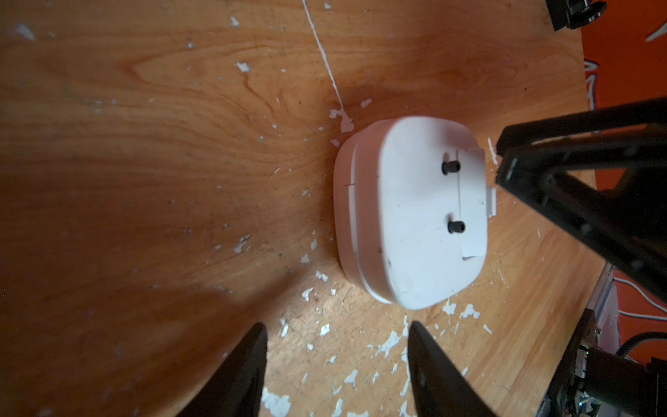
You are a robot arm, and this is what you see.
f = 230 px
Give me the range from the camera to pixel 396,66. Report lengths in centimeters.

Around 15.8 centimeters.

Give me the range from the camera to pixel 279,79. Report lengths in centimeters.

Around 11.4 centimeters.

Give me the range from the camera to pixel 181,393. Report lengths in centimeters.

Around 9.1 centimeters.

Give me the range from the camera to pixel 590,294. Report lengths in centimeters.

Around 41.1 centimeters.

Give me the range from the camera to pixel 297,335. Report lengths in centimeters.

Around 11.7 centimeters.

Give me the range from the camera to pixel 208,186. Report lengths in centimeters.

Around 9.7 centimeters.

